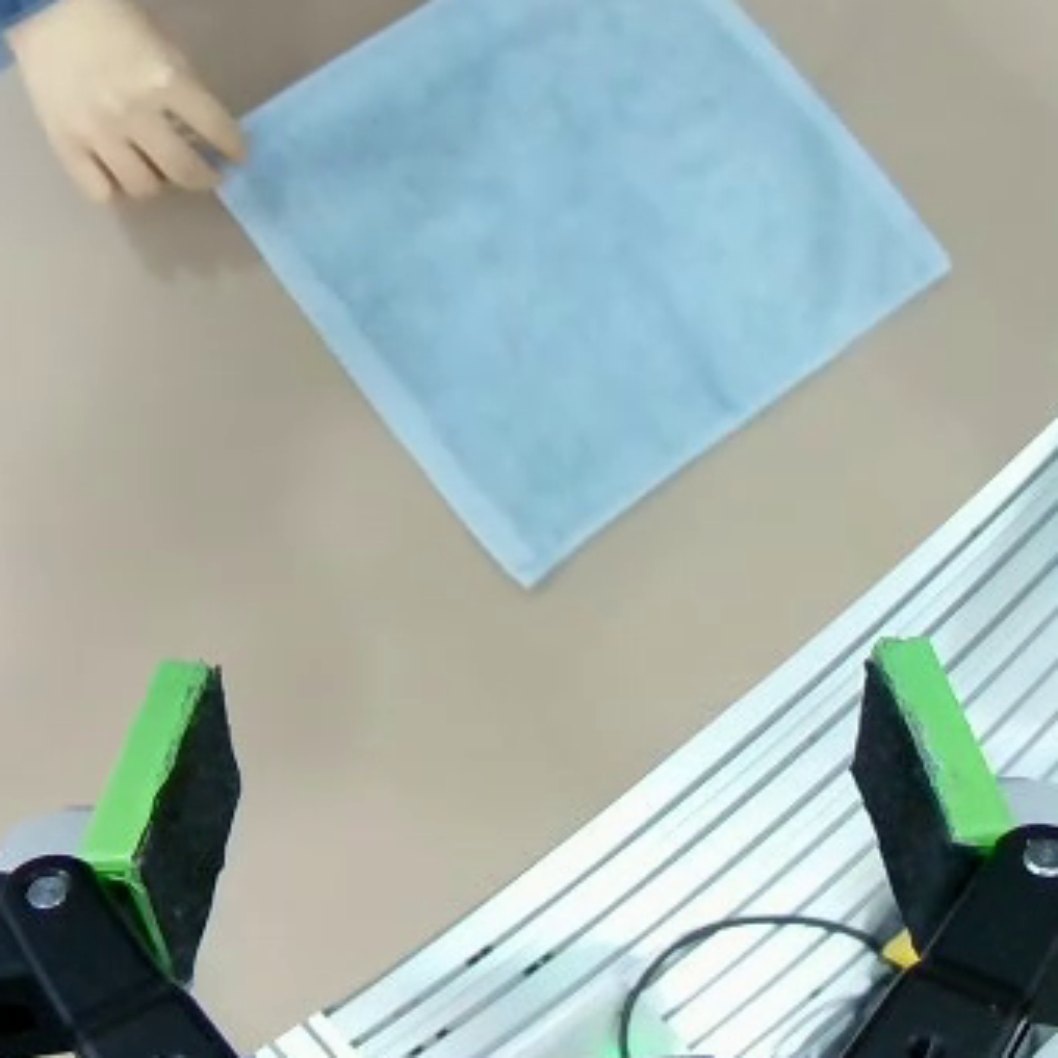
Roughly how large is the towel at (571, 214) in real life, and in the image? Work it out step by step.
Actual size ≈ 33.6 cm
Edges: (418, 12), (735, 430)
Apparent size = √((735 - 418)² + (430 - 12)²) = 525 px
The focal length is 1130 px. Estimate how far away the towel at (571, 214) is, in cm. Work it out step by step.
Depth = focal length × actual size / apparent size = 1130 × 33.6 / 525 = 72.3 cm
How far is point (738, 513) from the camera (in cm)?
64.8
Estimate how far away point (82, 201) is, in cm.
66.7
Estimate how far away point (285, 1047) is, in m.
0.67
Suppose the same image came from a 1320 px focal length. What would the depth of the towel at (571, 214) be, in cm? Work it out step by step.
Depth = focal length × actual size / apparent size = 1320 × 33.6 / 525 = 84.5 cm
